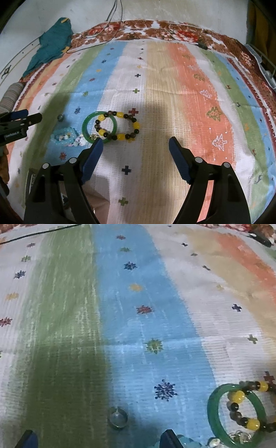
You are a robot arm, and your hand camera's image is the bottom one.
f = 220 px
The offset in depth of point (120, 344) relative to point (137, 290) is -6.9 centimetres.
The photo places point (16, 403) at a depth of 17.9 centimetres.
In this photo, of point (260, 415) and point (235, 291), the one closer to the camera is point (260, 415).
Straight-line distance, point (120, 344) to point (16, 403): 13.0 centimetres.
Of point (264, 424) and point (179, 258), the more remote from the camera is point (179, 258).
